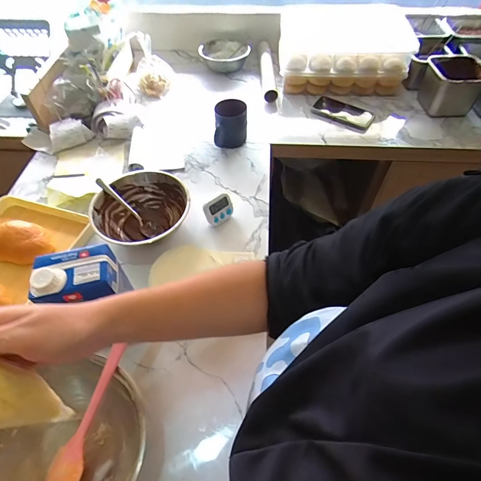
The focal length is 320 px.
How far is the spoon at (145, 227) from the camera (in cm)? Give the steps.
Opposite edges: (98, 178), (151, 237)
True size across the view ≈ 16.1 cm
Size in pixels = √((151 - 98)² + (237 - 178)²) = 79 px
Depth = focal length · true size / size in pixels = 320 · 16.1 / 79 = 65.2 cm
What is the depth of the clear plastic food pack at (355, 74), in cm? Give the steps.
Opposite edges: (284, 74), (407, 74)
True size across the view ≈ 34.8 cm
Size in pixels = 407 - 284 = 123 px
Depth = focal length · true size / size in pixels = 320 · 34.8 / 123 = 90.5 cm
